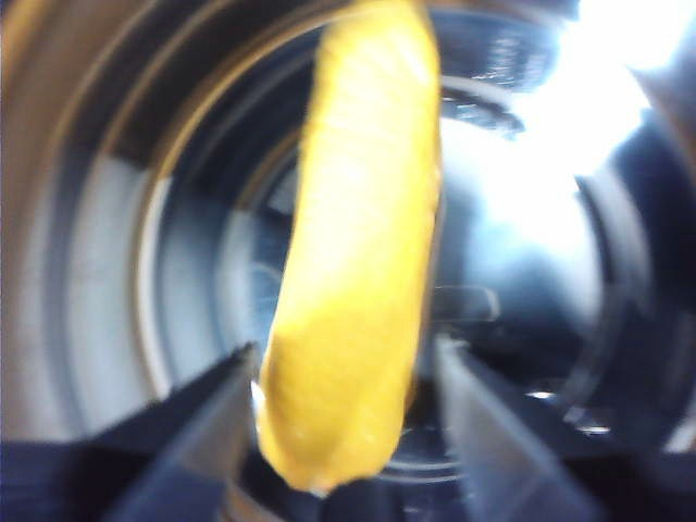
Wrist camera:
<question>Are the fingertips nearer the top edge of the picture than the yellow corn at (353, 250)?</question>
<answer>No.</answer>
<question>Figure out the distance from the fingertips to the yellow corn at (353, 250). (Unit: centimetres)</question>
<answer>It measures 3.0 cm.</answer>
